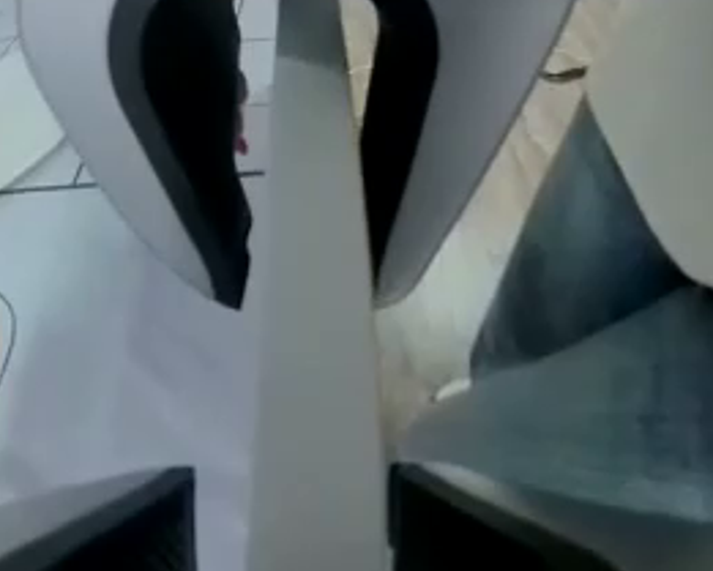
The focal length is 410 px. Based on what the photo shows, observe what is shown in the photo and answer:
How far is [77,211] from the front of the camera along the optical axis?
0.531 feet

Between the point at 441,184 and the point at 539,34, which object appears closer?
the point at 539,34

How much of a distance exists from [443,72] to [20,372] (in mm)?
174

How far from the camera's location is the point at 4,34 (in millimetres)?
244

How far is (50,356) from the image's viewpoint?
132mm

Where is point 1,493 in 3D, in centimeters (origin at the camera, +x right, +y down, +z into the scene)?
(-12.4, 7.9, 10.7)

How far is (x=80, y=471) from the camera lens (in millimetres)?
115

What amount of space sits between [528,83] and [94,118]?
0.083 metres

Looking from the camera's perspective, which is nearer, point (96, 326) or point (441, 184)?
point (441, 184)

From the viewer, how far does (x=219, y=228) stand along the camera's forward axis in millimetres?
90

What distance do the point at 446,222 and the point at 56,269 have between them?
160 millimetres

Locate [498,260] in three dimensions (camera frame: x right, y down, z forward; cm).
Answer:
(35.9, -6.0, 103.5)

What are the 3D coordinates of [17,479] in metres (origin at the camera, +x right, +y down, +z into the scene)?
(-0.118, 0.073, 0.110)

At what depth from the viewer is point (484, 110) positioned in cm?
7.3

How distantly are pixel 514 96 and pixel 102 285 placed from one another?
0.513 ft

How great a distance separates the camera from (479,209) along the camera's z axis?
1.100 metres

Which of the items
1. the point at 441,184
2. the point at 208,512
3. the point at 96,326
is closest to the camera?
the point at 441,184

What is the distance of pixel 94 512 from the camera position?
0.185 feet

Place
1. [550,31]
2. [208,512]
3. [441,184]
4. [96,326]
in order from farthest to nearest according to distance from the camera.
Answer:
[96,326] > [208,512] > [441,184] > [550,31]

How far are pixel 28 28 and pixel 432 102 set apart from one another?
77 mm

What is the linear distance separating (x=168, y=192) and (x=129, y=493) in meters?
0.063

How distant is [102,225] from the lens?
0.522 ft

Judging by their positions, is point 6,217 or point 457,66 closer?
point 457,66
